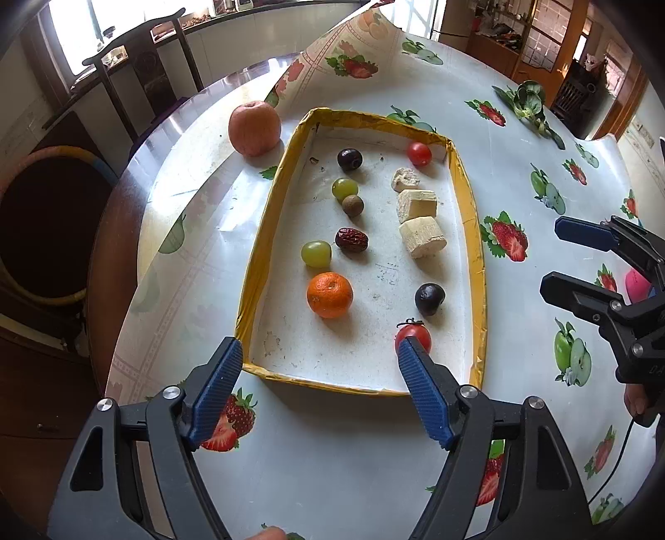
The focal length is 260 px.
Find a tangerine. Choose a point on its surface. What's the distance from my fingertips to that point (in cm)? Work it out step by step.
Where the fingertips would meet: pixel (319, 339), depth ≈ 13.1 cm
Tangerine: pixel (328, 289), depth ≈ 18.8 cm
Ahead = object depth − fingertip depth = 18.8 − 13.1 = 5.7 cm
Right of the fingertips ≈ 0.7 cm
Down from the fingertips ≈ -2.2 cm
Distance = √(ahead² + right² + down²) = √(5.7² + 0.7² + (-2.2)²) = 6.1 cm
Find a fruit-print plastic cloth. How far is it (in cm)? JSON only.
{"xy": [324, 465], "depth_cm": 16.4}
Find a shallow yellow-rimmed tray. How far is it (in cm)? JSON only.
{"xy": [347, 353], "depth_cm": 19.7}
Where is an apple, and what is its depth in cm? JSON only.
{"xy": [254, 124], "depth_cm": 25.8}
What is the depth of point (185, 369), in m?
0.190
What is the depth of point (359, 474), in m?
0.158
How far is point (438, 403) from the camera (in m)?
0.070
